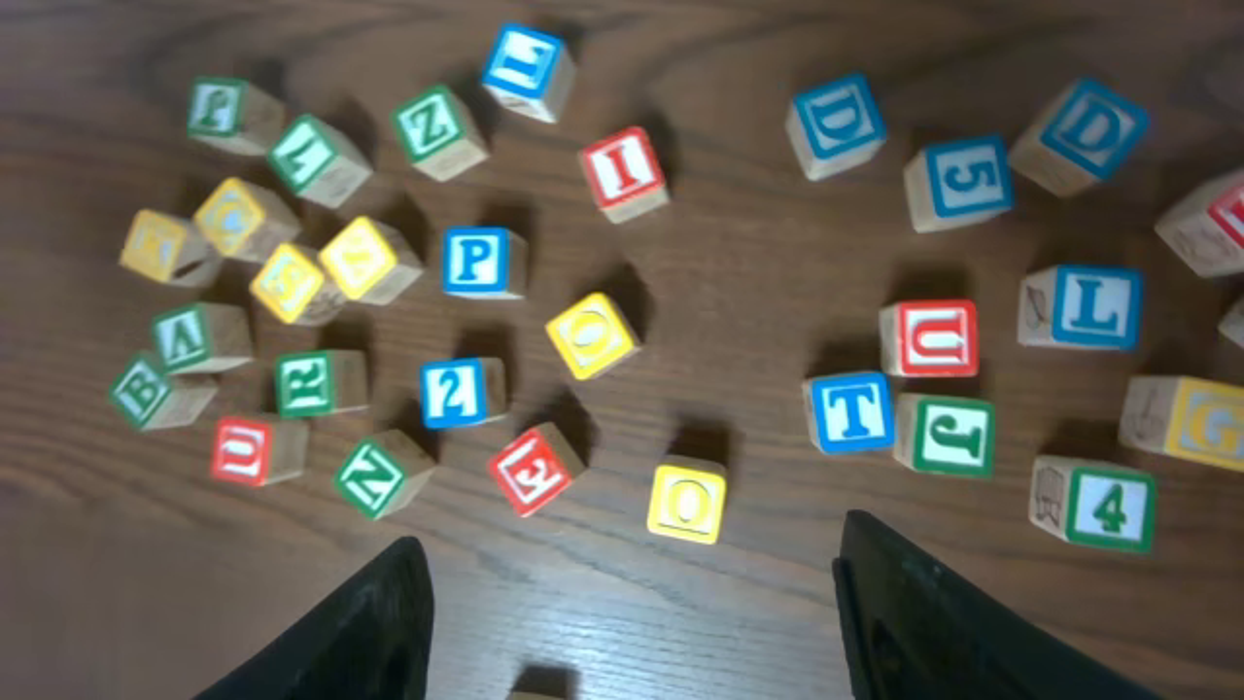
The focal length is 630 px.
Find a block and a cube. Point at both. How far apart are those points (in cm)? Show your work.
Block: pixel (1077, 142), depth: about 24.7 cm
Cube: pixel (1095, 496), depth: about 24.3 cm
Offset in the image plane: about 13.9 cm
Depth offset = 24.7 - 24.3 = 0.4 cm
Distance = sqrt(offset in the image plane^2 + depth offset^2) = sqrt(13.9^2 + 0.4^2) = 13.9 cm
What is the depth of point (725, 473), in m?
0.277
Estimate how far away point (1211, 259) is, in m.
0.252
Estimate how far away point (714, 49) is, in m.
0.304
